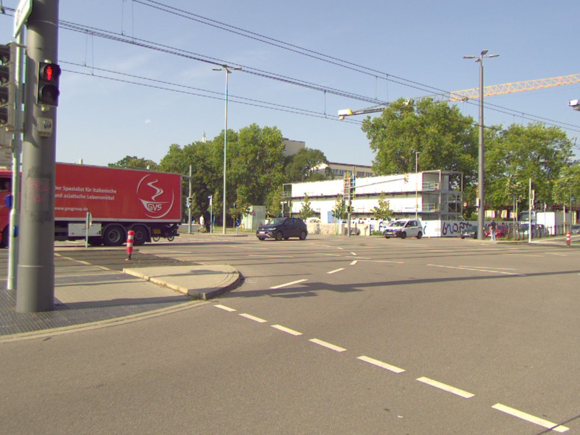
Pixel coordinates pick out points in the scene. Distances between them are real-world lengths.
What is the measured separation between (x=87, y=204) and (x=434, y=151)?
2671 inches

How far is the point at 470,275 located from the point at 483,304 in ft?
12.4

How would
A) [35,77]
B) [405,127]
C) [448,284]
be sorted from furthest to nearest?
[405,127] > [448,284] > [35,77]

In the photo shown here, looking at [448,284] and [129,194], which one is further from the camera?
[129,194]

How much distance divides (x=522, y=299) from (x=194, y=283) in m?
5.55

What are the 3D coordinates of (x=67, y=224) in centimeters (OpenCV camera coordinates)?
(-1007, 30, 2050)

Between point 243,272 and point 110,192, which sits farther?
point 110,192

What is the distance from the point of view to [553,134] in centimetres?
8303

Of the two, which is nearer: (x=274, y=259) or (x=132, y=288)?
(x=132, y=288)

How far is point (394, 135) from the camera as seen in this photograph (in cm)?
8105

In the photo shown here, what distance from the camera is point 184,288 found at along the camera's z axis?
25.7 feet

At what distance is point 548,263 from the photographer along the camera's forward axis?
15.4 m

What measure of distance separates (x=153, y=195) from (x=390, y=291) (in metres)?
17.6

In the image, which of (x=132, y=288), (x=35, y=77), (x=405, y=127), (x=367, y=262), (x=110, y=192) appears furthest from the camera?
(x=405, y=127)

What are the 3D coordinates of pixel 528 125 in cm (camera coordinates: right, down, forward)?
(3732, -1399, 8027)

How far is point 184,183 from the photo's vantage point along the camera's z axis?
25224 mm

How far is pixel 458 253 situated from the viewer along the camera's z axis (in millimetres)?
18052

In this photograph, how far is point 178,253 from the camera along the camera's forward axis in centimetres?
1488

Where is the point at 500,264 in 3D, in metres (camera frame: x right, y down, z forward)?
(6.02, 1.30, 14.69)

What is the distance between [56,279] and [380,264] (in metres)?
8.36

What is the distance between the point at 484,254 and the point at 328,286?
37.5ft

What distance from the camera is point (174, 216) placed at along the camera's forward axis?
81.2 feet

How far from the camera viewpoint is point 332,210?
3006 inches
